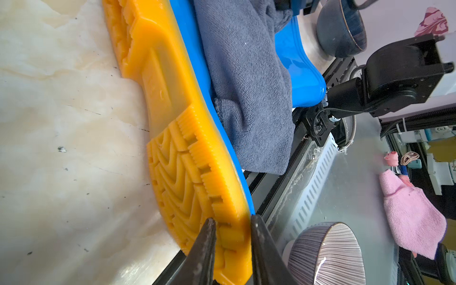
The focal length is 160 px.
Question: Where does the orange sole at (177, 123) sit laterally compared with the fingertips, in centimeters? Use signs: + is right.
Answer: -3

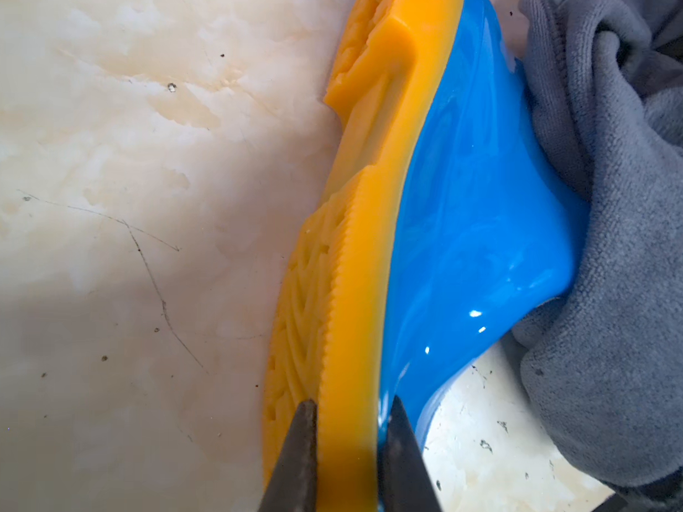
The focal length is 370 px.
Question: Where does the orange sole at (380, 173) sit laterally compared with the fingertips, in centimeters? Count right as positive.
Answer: 1

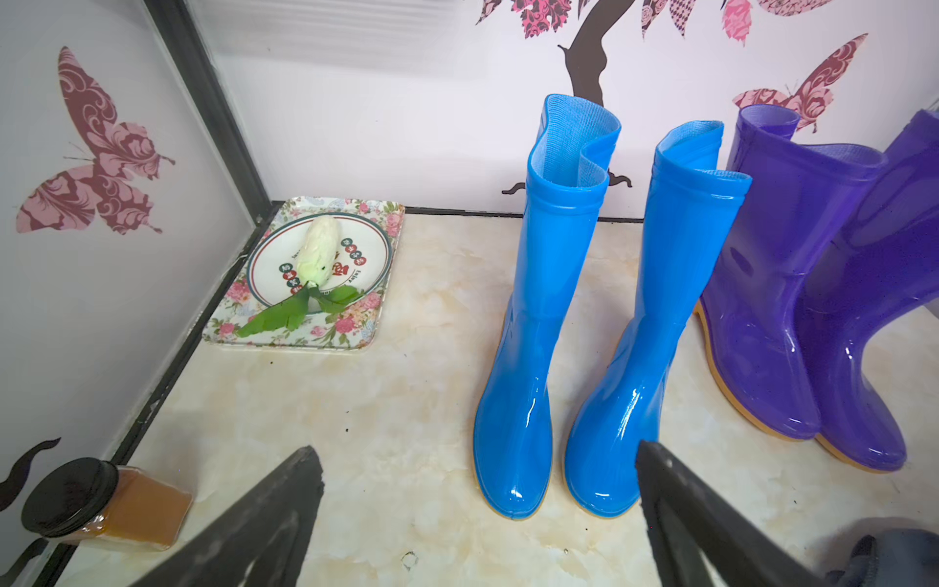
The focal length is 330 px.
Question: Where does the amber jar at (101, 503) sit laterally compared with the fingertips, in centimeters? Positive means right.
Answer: -26

